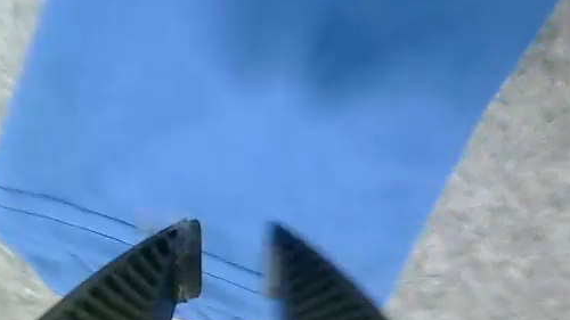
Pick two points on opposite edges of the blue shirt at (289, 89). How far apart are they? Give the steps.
True size ~ 16.0 cm
Edges: (40, 13), (465, 143)
Size in pixels = sqrt((465 - 40)**2 + (143 - 13)**2) = 444 px
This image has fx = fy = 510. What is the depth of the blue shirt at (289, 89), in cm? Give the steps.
Distance = focal length * true size / size in pixels = 510 * 16.0 / 444 = 18.4 cm
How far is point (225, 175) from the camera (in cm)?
19.7
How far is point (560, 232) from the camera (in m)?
0.181
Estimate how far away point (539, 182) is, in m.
0.178
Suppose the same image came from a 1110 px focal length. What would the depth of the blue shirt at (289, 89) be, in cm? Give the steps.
Distance = focal length * true size / size in pixels = 1110 * 16.0 / 444 = 40.0 cm
